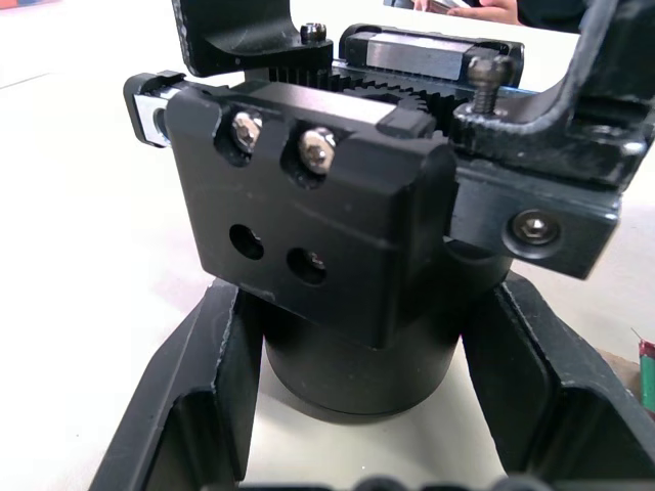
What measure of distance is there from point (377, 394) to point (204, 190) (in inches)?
2.18

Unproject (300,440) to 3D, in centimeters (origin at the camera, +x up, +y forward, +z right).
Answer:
(-4.4, 9.0, -0.6)

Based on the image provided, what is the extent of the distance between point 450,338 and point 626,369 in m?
0.06

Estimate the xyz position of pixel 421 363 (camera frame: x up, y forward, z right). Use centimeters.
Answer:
(-2.5, 8.3, 2.0)

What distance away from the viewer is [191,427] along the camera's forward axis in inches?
2.39

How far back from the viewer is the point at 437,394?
9.8cm

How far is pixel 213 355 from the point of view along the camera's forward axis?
0.06 m

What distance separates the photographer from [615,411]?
5.6cm

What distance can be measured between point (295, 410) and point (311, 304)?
0.04 metres

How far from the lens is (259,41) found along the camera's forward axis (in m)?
0.07

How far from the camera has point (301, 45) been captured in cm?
7.5

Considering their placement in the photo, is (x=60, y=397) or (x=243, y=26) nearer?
(x=243, y=26)

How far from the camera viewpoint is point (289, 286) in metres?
0.06

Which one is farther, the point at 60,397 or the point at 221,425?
the point at 60,397

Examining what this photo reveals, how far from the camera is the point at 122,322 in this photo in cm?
11.2

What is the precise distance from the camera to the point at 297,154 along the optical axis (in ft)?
0.18

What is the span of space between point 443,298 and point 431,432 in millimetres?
41

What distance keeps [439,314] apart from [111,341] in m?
0.09

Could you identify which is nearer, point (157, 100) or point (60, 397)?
point (157, 100)

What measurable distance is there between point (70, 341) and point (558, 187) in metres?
0.12

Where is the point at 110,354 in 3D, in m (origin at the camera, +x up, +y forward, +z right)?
(-0.029, 0.104, -0.056)
